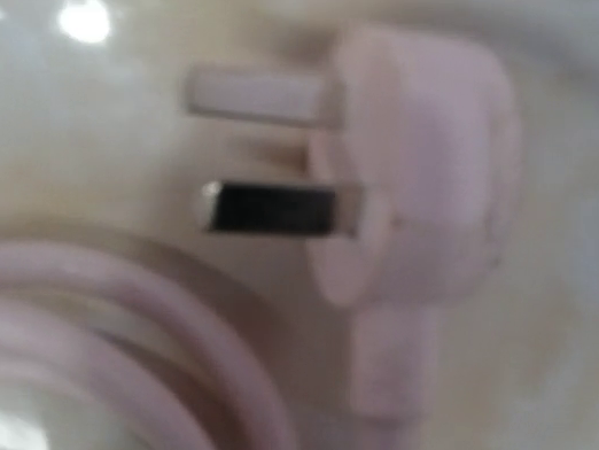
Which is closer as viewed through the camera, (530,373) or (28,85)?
(28,85)

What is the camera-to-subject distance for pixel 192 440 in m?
0.090

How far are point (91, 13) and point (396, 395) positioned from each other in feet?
0.240

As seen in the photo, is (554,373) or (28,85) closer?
(28,85)

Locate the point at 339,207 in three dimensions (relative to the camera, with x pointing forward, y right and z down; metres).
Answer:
(0.079, 0.005, -0.002)

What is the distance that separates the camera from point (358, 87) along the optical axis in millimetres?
80

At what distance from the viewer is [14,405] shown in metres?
0.090

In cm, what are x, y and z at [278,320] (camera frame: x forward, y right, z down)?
(9.7, -0.4, 1.6)

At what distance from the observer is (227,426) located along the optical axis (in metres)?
0.095

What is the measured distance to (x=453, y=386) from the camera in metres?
0.106

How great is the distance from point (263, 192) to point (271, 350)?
0.033m

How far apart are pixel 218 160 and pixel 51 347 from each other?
38 mm

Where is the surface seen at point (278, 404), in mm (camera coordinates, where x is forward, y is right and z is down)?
(98, -4, 31)

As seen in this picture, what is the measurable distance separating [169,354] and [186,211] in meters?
0.023

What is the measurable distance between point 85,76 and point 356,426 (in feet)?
0.247

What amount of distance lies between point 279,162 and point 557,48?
5.5 centimetres

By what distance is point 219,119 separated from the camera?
0.089m

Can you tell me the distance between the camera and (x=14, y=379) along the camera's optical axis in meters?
0.089

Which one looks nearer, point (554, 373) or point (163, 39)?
point (163, 39)

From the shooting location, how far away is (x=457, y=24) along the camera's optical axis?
95 mm

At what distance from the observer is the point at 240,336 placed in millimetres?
96
